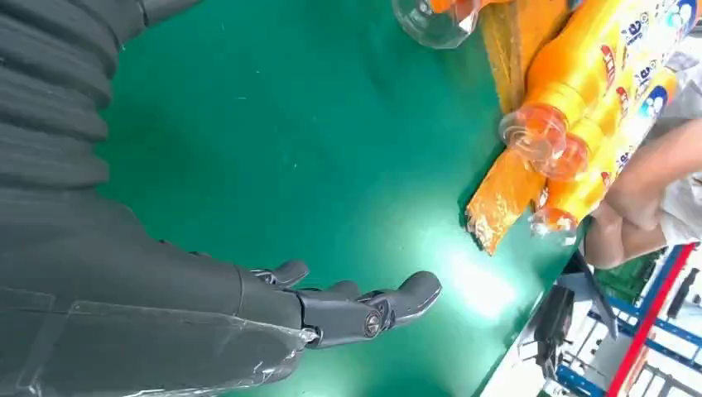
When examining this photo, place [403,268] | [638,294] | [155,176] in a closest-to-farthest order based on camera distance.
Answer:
[155,176] → [403,268] → [638,294]

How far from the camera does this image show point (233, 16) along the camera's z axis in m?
0.184

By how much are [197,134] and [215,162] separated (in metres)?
0.019

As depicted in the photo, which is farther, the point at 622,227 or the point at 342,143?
the point at 622,227

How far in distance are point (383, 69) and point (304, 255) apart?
15.0cm

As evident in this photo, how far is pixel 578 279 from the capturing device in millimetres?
746

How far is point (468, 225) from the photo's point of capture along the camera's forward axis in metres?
0.410

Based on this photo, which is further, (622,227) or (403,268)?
(622,227)

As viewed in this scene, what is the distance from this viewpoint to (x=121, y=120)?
0.553 ft

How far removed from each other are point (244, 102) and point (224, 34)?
36 mm

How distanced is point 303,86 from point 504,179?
0.293 metres

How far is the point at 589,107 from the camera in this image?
1.117 ft

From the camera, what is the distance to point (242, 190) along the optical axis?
8.71 inches

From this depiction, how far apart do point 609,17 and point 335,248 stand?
0.327m

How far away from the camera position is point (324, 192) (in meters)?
0.263

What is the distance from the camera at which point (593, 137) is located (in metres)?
0.393

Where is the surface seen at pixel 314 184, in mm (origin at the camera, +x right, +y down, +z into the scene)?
(-26, -12, 255)

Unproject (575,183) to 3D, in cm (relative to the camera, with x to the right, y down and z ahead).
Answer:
(29.6, -2.4, 46.8)

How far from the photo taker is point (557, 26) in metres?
0.373

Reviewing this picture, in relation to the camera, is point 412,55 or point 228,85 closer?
point 228,85

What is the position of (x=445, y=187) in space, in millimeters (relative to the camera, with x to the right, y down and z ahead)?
(96, -14, 363)

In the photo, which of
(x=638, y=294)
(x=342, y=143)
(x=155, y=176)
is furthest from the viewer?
(x=638, y=294)

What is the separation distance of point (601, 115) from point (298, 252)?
1.191 feet
